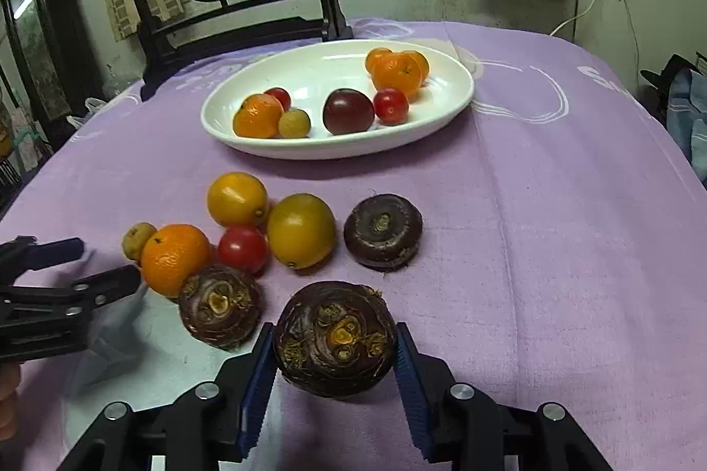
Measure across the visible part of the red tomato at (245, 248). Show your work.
True size ≈ 3.0 cm
Endpoints: (220, 238), (270, 259)
Size in the image = √((270 - 220)² + (259 - 238)²) = 54 px
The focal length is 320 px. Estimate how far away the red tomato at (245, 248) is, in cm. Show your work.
Distance from the camera = focal length · true size / size in the image = 320 · 3.0 / 54 = 17.8 cm
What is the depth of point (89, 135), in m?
0.385
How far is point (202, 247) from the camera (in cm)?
16.4
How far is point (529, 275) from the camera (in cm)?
14.8
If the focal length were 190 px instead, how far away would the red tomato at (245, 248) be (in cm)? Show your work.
Distance from the camera = focal length · true size / size in the image = 190 · 3.0 / 54 = 10.6 cm
